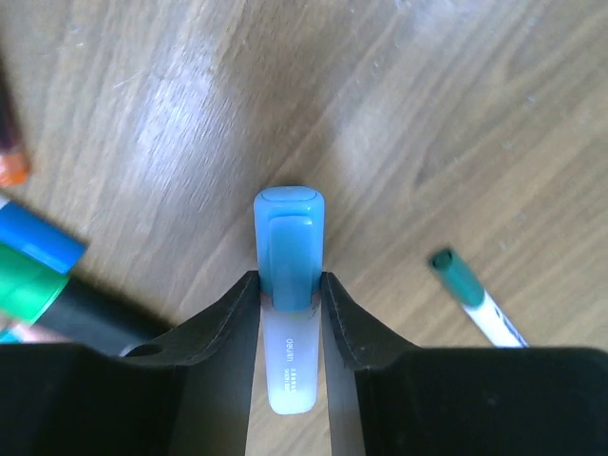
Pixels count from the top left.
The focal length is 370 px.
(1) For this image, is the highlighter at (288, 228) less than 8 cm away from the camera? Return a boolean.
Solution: False
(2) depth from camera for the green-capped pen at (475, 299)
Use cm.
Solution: The camera is 16.3 cm from the green-capped pen at (475, 299).
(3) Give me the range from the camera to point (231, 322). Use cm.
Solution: Point (231, 322) sits about 9.2 cm away.
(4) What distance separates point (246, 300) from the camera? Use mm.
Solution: Close to 112 mm.
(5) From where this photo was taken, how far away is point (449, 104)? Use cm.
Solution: 12.6 cm.
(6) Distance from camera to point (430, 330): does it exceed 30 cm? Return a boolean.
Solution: False
